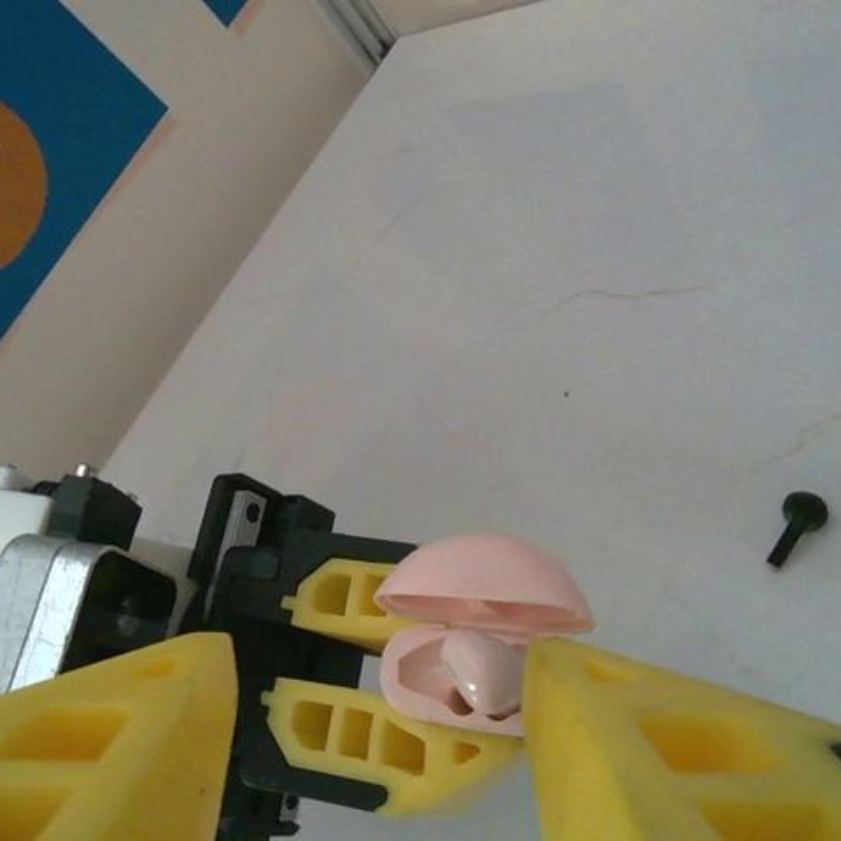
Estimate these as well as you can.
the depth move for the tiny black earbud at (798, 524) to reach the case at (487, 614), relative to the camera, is closer
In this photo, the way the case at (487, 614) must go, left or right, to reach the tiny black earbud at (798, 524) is right.
